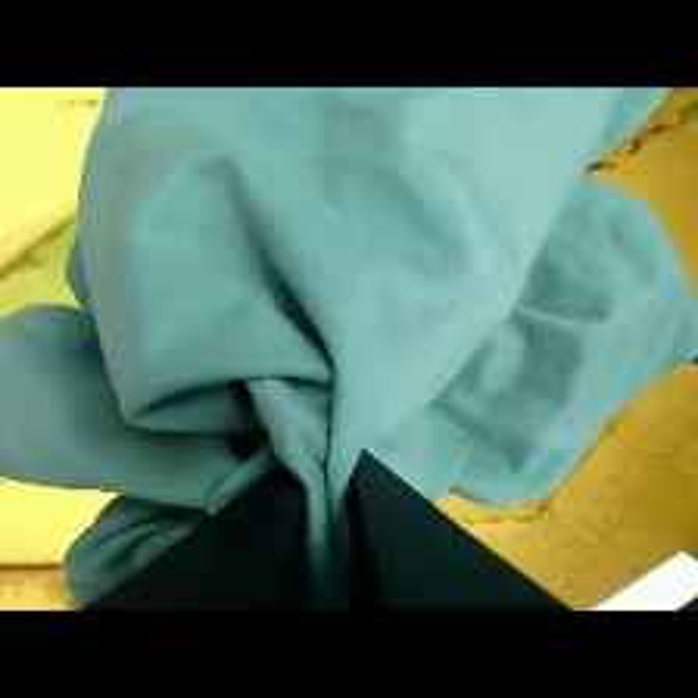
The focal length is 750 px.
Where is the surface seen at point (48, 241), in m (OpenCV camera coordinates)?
(-0.112, -0.049, 0.304)

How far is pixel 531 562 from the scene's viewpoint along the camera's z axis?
1.194 ft

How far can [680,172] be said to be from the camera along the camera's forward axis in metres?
0.358

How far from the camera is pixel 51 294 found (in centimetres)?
30.5

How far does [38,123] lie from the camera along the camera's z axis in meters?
0.298

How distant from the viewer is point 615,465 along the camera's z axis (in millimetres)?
367

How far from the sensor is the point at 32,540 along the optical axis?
0.310m

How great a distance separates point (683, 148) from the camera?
35.7 centimetres

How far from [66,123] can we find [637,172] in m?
0.257

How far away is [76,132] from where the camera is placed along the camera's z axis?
30.2 centimetres

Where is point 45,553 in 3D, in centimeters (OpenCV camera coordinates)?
(-11.7, 8.0, 31.2)

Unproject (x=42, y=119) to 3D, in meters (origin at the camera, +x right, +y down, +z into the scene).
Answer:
(-0.113, -0.096, 0.299)

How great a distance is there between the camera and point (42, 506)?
0.310 metres
